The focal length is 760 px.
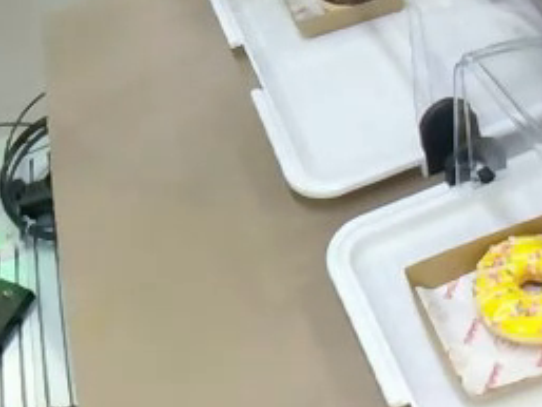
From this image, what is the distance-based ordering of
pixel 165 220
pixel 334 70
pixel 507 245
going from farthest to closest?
pixel 334 70, pixel 165 220, pixel 507 245

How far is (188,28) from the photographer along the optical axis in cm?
97.4

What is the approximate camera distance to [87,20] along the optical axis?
3.477 ft

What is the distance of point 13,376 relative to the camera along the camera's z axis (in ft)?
2.811

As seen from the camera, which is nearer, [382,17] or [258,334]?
[258,334]

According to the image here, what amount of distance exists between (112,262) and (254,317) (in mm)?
169

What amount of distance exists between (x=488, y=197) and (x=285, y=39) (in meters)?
0.350

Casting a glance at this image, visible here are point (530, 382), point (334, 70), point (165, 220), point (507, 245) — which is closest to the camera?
point (530, 382)

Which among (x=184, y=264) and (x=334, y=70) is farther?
(x=334, y=70)

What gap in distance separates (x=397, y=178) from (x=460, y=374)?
0.223 meters

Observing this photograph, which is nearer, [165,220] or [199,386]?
[199,386]

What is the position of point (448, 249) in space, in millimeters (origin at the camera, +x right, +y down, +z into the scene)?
(145, 37, 611)

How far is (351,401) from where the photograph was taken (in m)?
0.579

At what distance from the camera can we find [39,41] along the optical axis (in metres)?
2.585

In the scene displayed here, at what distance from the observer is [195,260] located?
0.714 metres

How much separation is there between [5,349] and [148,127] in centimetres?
32.6

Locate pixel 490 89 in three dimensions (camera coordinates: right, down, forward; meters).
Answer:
(0.168, -0.088, 0.567)

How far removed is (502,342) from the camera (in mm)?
563

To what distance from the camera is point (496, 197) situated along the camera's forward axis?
2.129ft

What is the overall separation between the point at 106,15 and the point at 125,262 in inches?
18.50

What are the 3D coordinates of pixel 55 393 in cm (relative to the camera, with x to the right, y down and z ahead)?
(-24.4, 21.5, 82.6)

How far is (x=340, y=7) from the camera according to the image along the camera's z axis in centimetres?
87.1

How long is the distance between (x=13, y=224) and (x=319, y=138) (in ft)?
1.545
